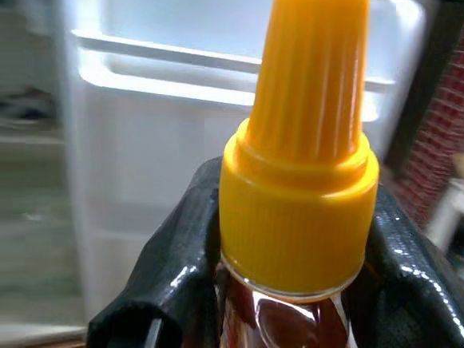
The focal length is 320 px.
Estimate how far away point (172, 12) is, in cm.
37.3
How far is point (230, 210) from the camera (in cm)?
6.2
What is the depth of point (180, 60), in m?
0.338
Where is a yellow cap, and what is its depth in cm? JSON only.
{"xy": [299, 178], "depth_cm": 5.6}
